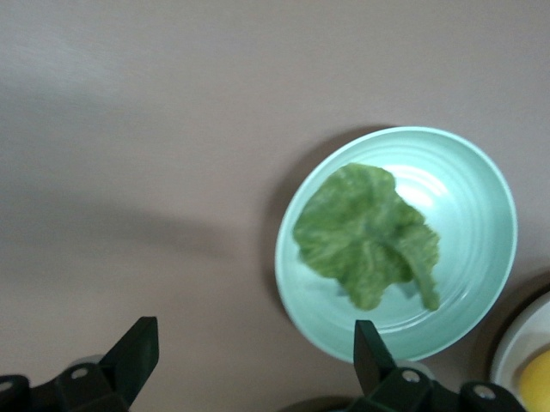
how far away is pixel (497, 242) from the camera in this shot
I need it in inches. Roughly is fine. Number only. 11
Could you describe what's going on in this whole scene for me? A robot's black gripper is poised over a plain greyish surface, with a green leaf resting in a light turquoise dish nearby. At the lower right, part of a pale round dish with something yellow in it is cut off by the edge of the photo.
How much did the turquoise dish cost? I can't tell its price from the photo.
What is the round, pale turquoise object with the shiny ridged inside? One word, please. Plate
